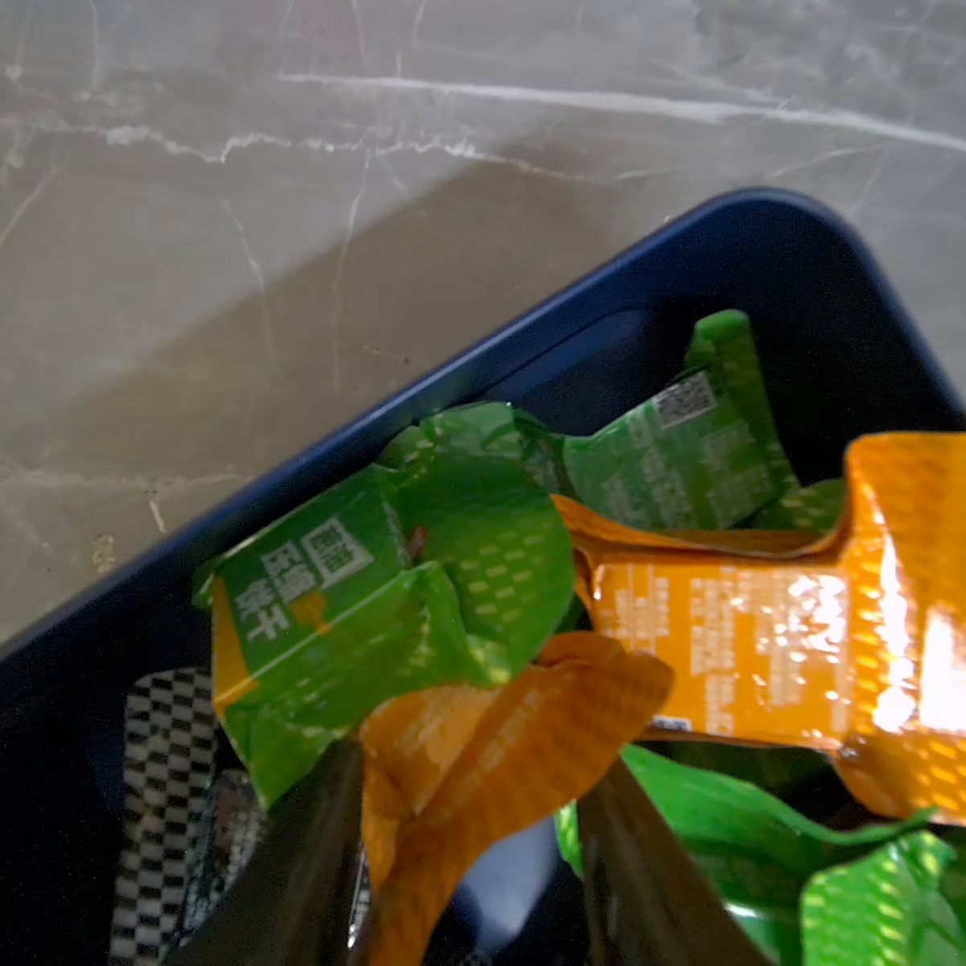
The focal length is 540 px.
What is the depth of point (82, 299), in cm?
14.1
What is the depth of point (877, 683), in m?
0.093
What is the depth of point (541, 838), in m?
0.128
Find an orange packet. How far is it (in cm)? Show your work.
Pixel: (522, 711)
Endpoints: (399, 698), (529, 827)
Size in the image = √((529 − 399)² + (827 − 698)²) = 183 px
Real size ≈ 2.8 cm
Depth = focal length × real size ÷ size in the image = 540 × 2.8 ÷ 183 = 8.3 cm
